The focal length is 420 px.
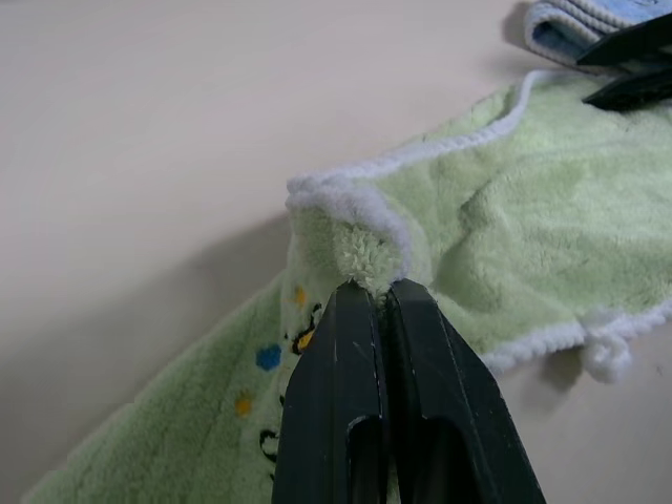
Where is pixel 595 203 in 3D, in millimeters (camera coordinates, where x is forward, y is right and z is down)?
(206, 131, -26)

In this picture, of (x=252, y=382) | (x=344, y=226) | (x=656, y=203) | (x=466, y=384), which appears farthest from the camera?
(x=656, y=203)

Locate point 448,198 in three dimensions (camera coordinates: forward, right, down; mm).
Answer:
(189, 51, -25)

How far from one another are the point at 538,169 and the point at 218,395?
0.601 feet

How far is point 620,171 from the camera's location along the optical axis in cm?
22.7

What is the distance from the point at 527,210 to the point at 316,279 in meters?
0.122

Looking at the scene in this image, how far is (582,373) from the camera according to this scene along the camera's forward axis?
0.527ft

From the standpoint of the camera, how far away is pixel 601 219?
0.644ft

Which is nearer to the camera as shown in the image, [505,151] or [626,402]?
[626,402]

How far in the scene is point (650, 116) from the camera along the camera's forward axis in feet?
0.910

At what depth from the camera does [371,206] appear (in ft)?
0.315

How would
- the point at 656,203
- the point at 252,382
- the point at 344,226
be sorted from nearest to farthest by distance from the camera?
the point at 344,226, the point at 252,382, the point at 656,203

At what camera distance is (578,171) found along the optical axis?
21.8 cm

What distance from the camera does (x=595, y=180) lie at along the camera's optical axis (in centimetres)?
21.9

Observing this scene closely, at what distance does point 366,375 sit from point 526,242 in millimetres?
138

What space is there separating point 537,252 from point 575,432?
0.070 metres

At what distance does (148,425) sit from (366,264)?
8.7cm

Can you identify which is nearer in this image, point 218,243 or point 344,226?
point 344,226

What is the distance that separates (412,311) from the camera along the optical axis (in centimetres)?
7.5

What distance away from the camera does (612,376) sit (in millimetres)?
156

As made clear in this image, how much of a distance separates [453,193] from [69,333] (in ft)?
0.544

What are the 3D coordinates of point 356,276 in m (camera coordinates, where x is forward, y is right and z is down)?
(0.088, 0.004, 0.005)

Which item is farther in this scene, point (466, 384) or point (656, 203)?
point (656, 203)
